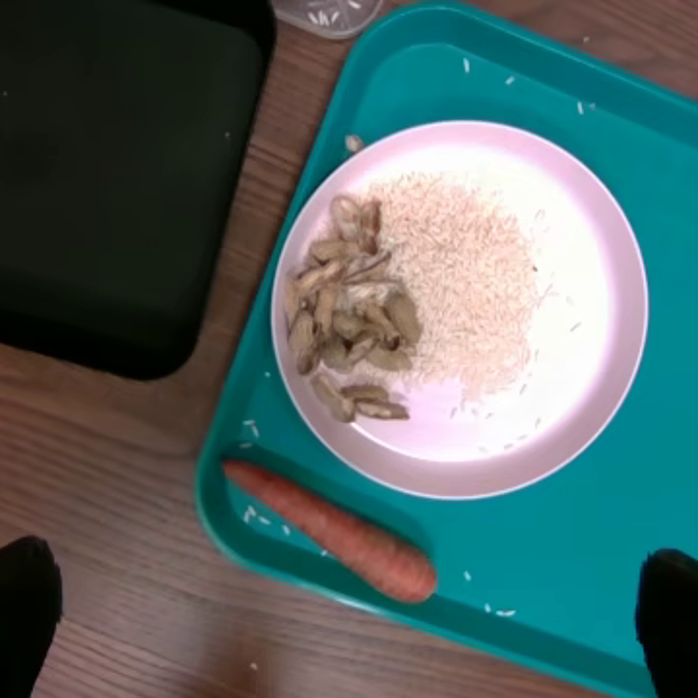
is the carrot down or up from the white round plate at (475,448) in the frame
A: up B: down
B: down
If the goal is alignment with the carrot, is the correct sideways move for the gripper right or left?
A: left B: right
B: right
Is the white round plate at (475,448) right or left of the gripper's fingertips from this viewpoint?
A: left B: right
B: right
